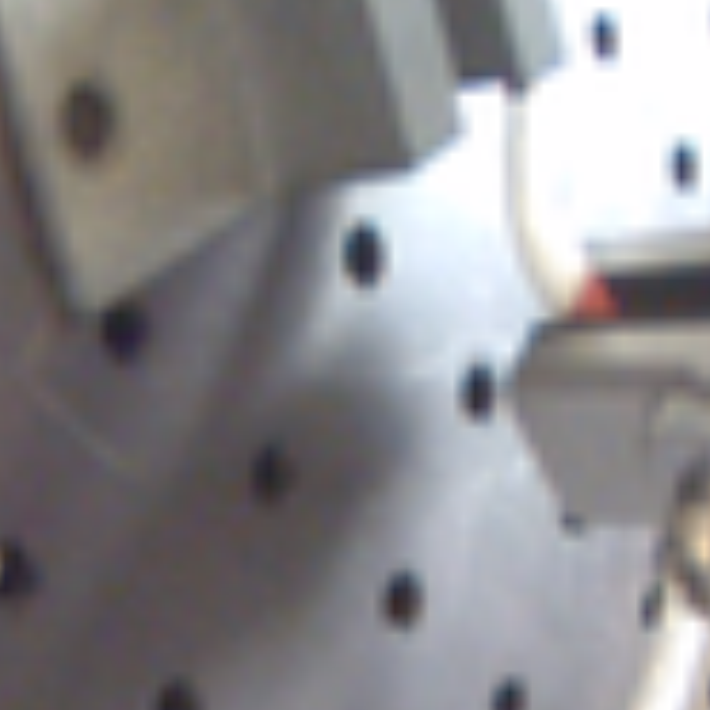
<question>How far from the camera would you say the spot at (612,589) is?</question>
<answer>18.5 centimetres</answer>
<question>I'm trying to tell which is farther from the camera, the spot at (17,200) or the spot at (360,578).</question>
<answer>The spot at (360,578)</answer>
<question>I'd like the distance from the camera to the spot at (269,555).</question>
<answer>14.5 centimetres</answer>
